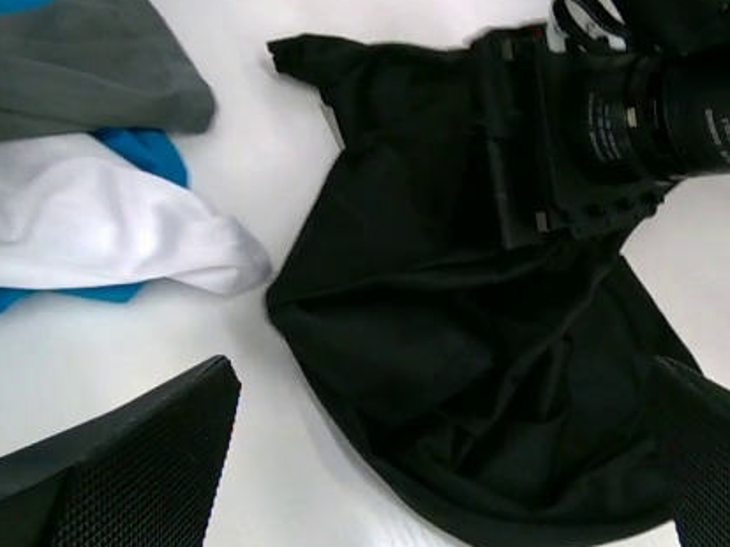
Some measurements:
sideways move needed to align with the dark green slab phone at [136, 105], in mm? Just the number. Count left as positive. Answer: no dark green slab phone visible
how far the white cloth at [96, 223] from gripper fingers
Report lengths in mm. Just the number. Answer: 248
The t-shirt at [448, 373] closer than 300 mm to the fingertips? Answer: yep
